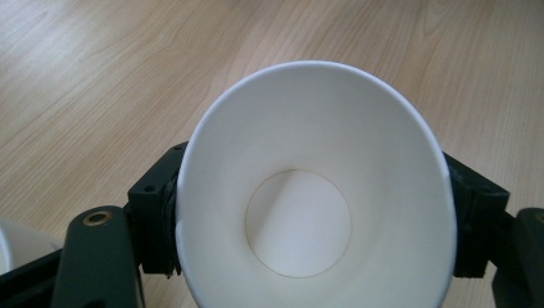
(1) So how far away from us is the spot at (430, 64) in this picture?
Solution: Around 22.6 cm
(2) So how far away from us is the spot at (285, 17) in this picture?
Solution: Around 23.6 cm
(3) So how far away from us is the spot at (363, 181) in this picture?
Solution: Around 9.8 cm
